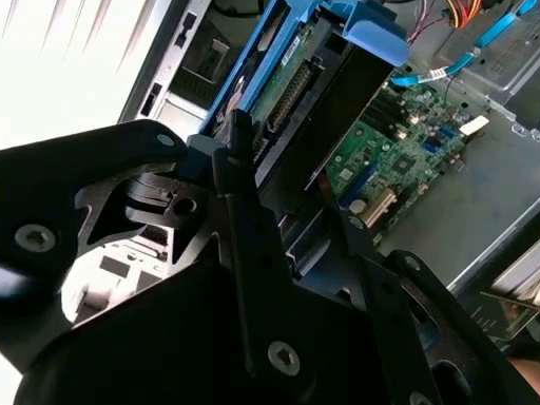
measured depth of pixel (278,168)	0.14 m
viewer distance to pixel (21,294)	0.06 m
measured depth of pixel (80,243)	0.09 m
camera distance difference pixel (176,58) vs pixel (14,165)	0.20 m
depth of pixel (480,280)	0.40 m
